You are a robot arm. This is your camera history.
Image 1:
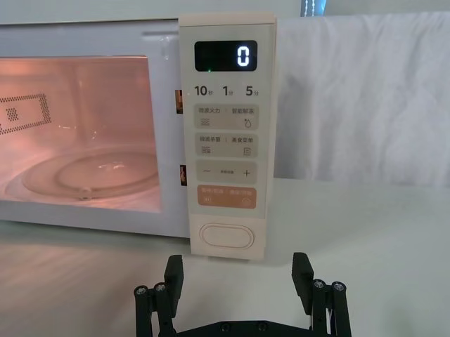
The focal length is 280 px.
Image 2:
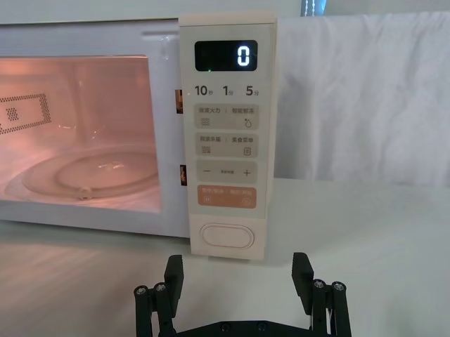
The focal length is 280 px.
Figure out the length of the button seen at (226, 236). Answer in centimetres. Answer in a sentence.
I'd guess 5.7 centimetres.
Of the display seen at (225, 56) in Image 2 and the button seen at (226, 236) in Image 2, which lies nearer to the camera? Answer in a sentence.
The nearer one is the display.
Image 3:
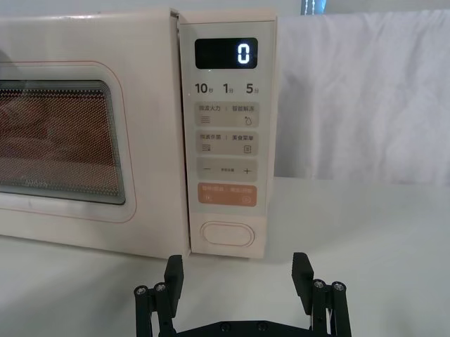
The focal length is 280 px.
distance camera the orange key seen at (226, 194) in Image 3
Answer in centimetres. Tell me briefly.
27.5 centimetres.
